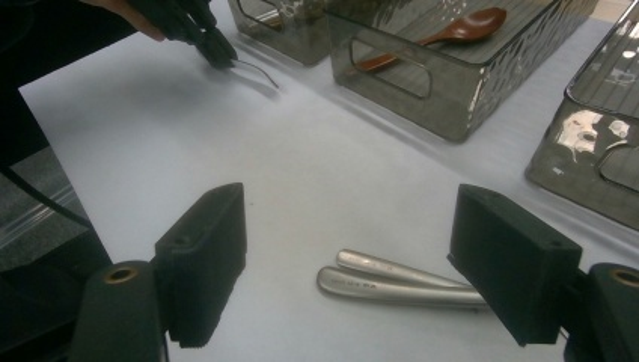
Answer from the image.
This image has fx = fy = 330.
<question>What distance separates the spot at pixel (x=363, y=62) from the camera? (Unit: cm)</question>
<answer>About 32.9 cm.</answer>
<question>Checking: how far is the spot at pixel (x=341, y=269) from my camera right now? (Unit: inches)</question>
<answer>About 8.7 in.</answer>
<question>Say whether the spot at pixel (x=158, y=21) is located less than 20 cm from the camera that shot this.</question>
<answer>No.</answer>
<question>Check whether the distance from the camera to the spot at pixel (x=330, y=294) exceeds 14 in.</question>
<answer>No.</answer>
